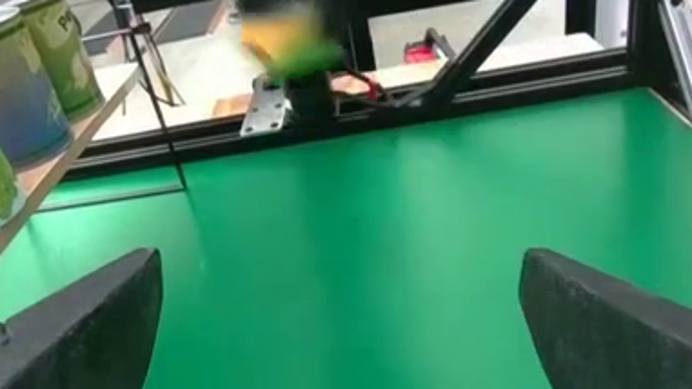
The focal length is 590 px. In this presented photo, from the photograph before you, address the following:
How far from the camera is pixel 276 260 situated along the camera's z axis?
494 mm

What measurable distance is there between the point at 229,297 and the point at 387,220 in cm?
14.9

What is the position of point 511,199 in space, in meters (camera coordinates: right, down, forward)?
(0.138, 0.003, 0.513)

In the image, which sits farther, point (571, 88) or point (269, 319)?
point (571, 88)

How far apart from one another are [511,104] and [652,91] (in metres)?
0.14

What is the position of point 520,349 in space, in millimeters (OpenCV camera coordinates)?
(108, 97, 384)

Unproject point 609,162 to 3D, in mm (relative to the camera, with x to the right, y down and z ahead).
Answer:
(227, -28, 532)

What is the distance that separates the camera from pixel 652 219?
0.46m

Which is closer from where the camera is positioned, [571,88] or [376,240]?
[376,240]

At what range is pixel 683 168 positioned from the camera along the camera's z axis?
1.675ft

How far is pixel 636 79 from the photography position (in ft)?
2.06

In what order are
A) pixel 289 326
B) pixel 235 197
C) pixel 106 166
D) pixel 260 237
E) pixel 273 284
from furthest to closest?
1. pixel 106 166
2. pixel 235 197
3. pixel 260 237
4. pixel 273 284
5. pixel 289 326

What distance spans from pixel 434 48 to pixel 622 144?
145.6cm

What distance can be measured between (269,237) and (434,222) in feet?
0.47

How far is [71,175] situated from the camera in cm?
67.7

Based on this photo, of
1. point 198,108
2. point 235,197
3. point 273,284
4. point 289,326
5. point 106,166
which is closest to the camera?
point 289,326

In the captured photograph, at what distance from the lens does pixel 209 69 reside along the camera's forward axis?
9.859ft

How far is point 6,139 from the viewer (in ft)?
1.20

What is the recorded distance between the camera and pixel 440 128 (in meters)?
0.63

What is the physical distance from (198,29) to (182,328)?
11.389ft

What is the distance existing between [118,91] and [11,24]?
136 millimetres

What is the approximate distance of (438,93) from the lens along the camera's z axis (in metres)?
0.64

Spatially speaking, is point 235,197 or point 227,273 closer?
point 227,273
